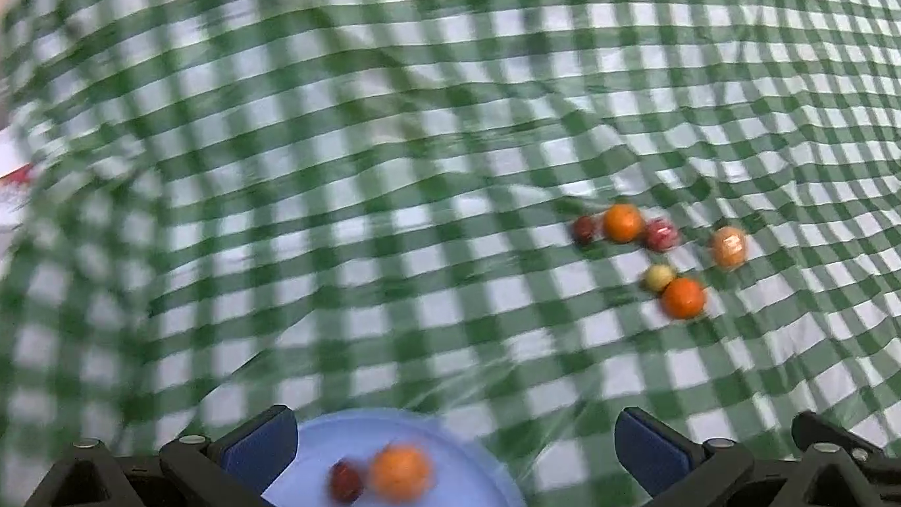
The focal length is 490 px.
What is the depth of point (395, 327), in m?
0.397
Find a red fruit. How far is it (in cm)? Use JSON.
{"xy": [343, 478], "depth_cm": 29.4}
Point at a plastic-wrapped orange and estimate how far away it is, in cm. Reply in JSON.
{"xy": [399, 475], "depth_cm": 28.2}
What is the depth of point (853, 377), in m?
0.316
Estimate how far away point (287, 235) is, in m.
0.471
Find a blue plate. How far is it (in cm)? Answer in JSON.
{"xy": [472, 484], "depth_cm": 29.5}
